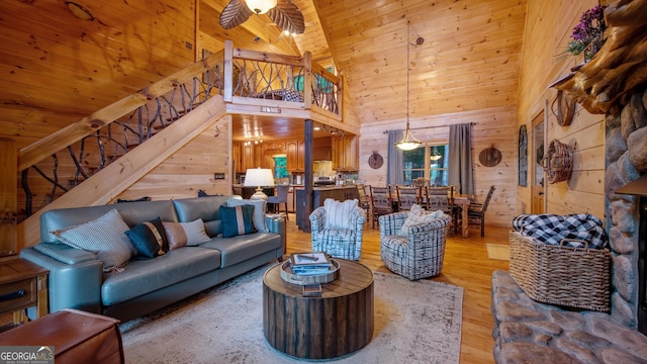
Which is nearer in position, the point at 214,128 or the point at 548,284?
the point at 548,284

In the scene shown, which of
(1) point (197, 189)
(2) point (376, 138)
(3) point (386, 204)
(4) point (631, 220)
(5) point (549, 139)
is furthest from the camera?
(2) point (376, 138)

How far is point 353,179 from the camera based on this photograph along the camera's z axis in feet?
25.7

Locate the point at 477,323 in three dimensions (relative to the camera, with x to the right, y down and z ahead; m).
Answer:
(1.24, 1.13, 2.19)

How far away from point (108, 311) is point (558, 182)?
4.20 m

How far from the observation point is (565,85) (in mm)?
1814

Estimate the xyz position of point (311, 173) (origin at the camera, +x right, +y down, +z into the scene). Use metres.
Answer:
(-0.24, -0.17, 5.55)

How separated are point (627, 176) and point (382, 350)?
1.82 metres

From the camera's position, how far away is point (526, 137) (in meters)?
5.02

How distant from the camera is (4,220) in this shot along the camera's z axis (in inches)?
92.4

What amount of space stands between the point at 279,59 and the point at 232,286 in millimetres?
4049

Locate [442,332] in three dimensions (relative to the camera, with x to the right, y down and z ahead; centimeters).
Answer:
(89, 113, 205)

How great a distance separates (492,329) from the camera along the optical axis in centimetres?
205

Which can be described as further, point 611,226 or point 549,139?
point 549,139

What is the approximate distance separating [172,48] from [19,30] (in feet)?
6.94

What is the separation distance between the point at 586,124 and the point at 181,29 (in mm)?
6401

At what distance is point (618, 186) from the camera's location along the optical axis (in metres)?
1.69

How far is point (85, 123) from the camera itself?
2.97m

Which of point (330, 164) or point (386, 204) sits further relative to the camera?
point (330, 164)

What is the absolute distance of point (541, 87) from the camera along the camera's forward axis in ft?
12.5

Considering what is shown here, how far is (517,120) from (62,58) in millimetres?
8144

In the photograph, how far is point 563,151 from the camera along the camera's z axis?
256 cm

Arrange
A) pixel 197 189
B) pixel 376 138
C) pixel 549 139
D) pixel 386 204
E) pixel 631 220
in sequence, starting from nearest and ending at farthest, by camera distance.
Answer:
1. pixel 631 220
2. pixel 549 139
3. pixel 197 189
4. pixel 386 204
5. pixel 376 138
